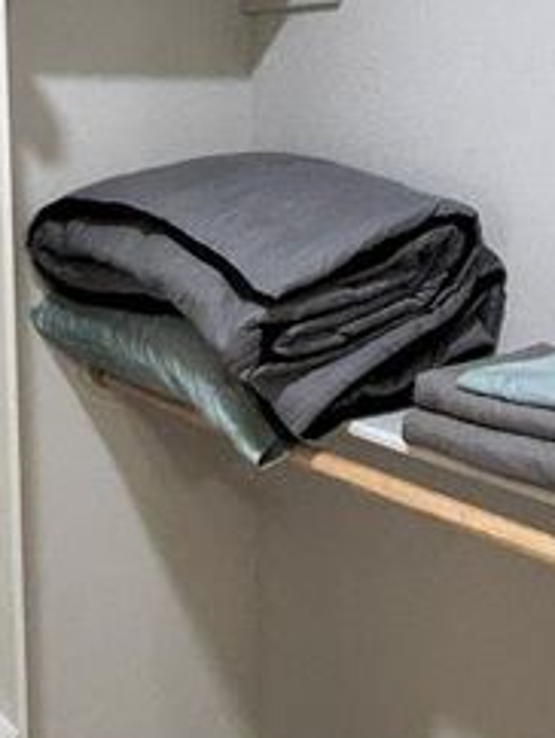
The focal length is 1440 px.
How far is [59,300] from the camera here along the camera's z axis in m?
2.57

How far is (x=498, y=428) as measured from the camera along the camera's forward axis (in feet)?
5.55

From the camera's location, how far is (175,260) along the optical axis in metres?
2.12

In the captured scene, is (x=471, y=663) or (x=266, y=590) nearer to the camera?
(x=471, y=663)

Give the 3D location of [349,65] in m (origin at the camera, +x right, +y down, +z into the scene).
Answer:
(0.12, -0.53, 2.48)

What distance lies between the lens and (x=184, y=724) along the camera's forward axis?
117 inches

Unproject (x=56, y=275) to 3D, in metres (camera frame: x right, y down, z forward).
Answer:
(-0.39, -0.16, 2.53)

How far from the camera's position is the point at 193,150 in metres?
2.77

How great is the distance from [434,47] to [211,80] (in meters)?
0.64

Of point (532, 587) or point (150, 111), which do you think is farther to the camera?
point (150, 111)

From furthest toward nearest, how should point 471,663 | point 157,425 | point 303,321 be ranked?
point 157,425 → point 471,663 → point 303,321

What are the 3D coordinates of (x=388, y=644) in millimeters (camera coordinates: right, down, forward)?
(197, 483, 2561)

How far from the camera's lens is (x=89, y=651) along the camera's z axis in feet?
9.31

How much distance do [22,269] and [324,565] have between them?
0.78 m

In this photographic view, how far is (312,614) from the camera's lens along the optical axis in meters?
2.80

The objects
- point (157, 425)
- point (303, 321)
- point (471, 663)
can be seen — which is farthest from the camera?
point (157, 425)

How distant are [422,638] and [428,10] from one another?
1.05m

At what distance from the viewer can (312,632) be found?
9.22ft

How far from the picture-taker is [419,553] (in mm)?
2444

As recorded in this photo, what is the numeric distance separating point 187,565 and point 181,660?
0.19 meters

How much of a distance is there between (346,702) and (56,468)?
0.69m

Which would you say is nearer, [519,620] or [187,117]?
[519,620]

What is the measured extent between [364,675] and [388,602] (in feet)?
0.59
